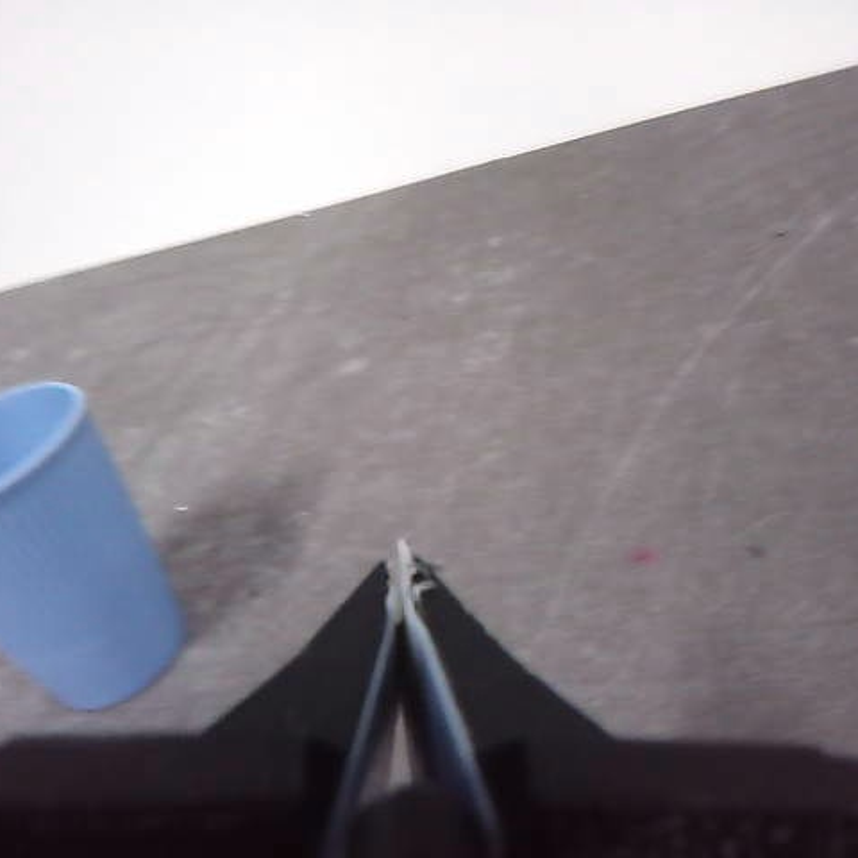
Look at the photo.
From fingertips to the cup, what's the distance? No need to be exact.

Roughly 17 centimeters.

